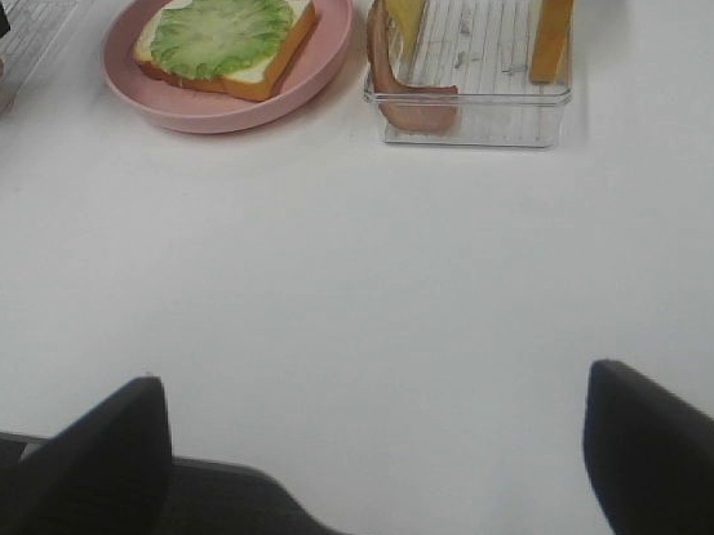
Could you check if the point at (x=230, y=26) is closer to the camera than 31cm?
1: No
2: Yes
-> 1
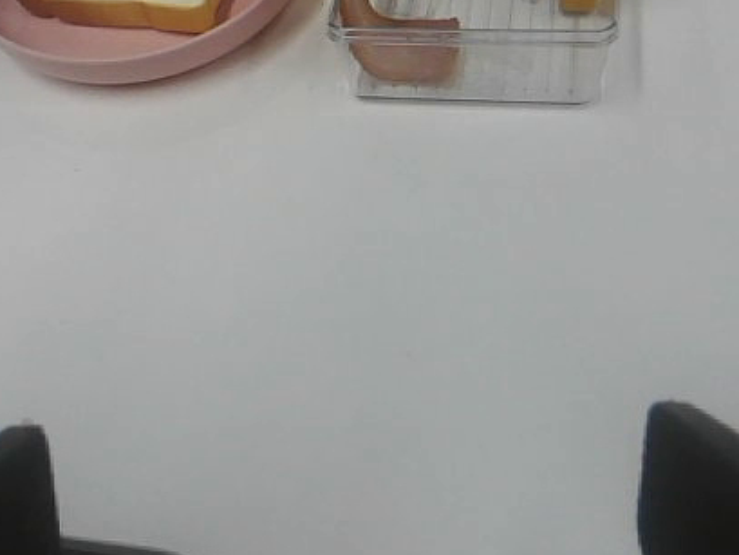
Could you check if the point at (x=37, y=521) is closer to the camera than 7.8cm?
1: Yes
2: No
-> 2
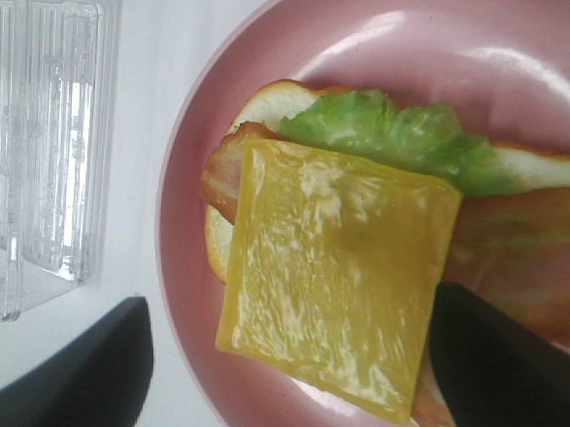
Could you check if the point at (x=252, y=423) is closer to the camera than 40cm?
1: No
2: Yes
-> 2
